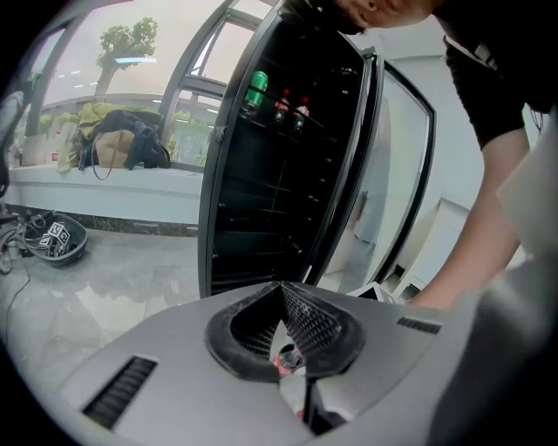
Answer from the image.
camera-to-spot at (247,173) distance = 0.523 meters.
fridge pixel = (270,201)
